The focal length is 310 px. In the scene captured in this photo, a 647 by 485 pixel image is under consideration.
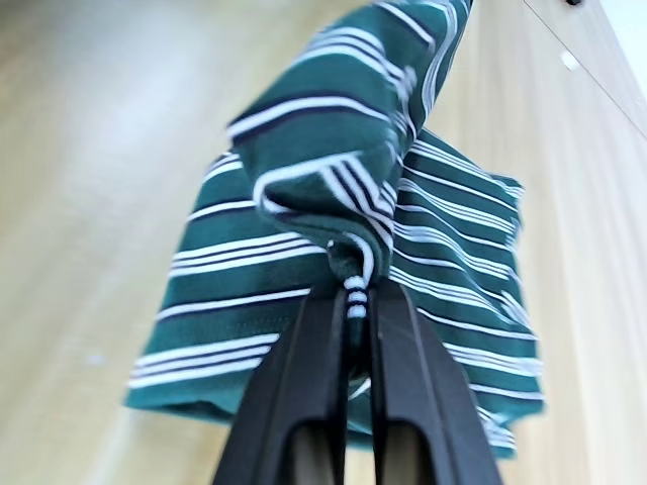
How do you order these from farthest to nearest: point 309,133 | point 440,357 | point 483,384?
point 483,384 → point 309,133 → point 440,357

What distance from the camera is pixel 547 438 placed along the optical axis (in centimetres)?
22.6

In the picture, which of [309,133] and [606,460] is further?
[606,460]

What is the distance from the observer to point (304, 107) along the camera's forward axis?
0.316 feet

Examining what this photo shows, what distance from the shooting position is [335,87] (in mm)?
99

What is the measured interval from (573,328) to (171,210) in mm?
356

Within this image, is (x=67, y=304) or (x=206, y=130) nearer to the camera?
(x=67, y=304)

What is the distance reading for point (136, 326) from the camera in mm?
123

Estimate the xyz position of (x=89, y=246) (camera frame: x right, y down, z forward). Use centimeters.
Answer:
(-9.9, -0.6, 12.7)

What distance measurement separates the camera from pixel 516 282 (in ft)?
0.786

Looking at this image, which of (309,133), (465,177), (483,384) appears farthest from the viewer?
(465,177)

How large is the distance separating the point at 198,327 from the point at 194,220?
0.163 feet

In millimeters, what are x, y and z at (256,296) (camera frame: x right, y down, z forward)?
(-29, 15, 122)

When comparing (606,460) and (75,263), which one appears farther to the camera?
(606,460)

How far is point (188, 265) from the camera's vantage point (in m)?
0.131

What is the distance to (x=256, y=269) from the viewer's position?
0.126m

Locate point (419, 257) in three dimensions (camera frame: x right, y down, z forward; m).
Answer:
(0.055, -0.001, 0.189)

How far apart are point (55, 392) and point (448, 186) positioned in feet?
0.811

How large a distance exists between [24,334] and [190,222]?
71 mm

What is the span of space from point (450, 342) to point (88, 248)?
18.6 centimetres

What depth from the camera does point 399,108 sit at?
13.7 centimetres

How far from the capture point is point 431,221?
205 millimetres

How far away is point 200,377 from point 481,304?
169 mm
